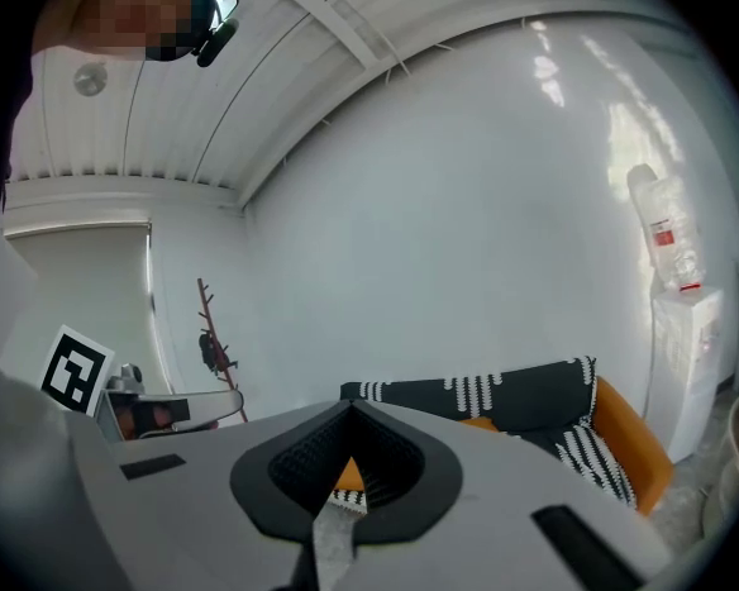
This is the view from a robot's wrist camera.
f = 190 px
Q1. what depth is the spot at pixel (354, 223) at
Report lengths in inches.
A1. 48.3 in

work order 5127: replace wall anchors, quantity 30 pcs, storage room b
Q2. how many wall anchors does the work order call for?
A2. it calls for 30 pcs.

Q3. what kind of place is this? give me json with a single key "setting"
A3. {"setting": "indoor room with plain white walls"}

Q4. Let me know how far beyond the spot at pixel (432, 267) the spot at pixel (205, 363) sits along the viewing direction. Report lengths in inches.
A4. 9.7 in

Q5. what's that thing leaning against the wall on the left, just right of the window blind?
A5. it's a reddish-brown coat rack with short pegs and something dark hanging on it.

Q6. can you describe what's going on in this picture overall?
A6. it's a fisheye view of a white-walled room, with a gripper's dark jaws at the bottom. an orange sofa draped with black and white patterned fabric sits against the wall, with a tall white box and a plastic-wrapped item on the right. a black and white square marker shows on the left, and part of a person is visible in the top left corner.

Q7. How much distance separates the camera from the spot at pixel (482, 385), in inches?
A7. 32.9 in

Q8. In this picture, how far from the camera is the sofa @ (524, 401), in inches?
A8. 27.4 in

